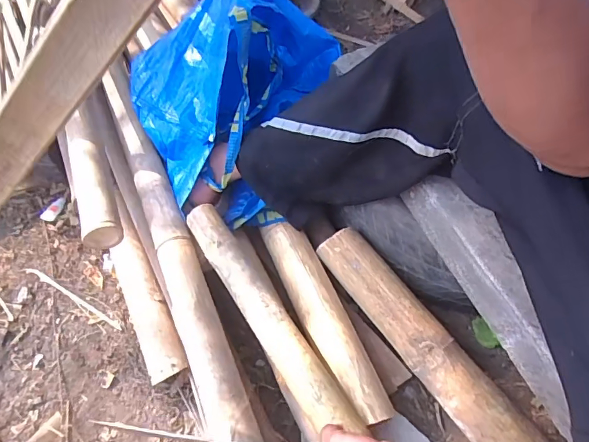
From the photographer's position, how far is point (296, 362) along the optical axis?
1.998 ft

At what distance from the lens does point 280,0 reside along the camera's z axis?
2.613 feet

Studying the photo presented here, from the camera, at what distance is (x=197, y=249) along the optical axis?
2.347 ft

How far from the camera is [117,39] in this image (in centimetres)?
26.0

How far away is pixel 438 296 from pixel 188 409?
17.74 inches

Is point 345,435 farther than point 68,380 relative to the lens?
No

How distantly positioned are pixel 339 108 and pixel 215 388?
413 millimetres

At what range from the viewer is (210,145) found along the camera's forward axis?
0.707 metres

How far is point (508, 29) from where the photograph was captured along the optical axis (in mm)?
256

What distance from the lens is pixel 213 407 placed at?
0.557 metres

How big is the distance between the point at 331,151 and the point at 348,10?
91.5cm

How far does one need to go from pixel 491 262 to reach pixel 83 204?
1.991 ft

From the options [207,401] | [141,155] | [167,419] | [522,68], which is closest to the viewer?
[522,68]

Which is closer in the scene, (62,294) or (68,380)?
(68,380)

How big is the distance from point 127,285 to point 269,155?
14.17 inches

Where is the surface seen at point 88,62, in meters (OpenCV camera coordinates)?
(-0.130, -0.100, 0.270)

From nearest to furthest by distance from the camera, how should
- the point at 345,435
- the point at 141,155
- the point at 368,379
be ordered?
the point at 345,435
the point at 368,379
the point at 141,155

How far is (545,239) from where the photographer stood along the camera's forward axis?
1.406ft

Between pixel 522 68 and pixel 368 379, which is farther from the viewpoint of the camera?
pixel 368 379

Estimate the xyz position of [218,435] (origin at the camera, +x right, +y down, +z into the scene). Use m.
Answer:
(-0.094, 0.263, 0.539)

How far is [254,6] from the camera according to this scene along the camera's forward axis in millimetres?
654

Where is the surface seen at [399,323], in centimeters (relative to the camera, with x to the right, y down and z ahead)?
(15.8, 15.5, 67.3)

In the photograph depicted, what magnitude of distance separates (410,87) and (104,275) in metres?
0.660
